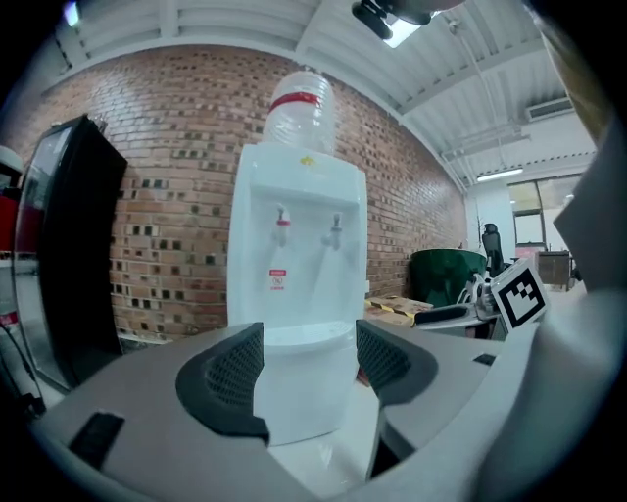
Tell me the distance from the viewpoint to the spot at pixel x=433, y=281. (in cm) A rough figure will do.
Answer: ~104 cm
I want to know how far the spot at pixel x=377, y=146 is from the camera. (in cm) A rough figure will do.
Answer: ~119 cm
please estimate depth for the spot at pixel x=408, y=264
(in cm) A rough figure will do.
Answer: ~133 cm
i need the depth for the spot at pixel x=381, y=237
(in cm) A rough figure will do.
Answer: ~115 cm
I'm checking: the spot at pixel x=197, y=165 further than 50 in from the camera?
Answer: no
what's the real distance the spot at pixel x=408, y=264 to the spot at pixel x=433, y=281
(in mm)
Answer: ~328 mm
